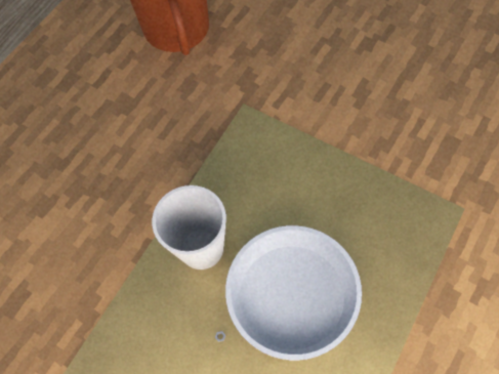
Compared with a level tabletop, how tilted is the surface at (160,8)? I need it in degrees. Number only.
88

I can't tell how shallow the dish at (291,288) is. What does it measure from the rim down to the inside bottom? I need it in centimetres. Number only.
3.2

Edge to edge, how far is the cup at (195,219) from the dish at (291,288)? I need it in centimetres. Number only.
1.7

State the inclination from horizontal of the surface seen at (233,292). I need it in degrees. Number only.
75

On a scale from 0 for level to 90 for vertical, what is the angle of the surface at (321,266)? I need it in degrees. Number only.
0

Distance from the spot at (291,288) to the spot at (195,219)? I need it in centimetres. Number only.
12.6

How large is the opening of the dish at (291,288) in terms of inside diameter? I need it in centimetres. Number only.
12.5

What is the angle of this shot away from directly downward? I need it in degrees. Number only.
25

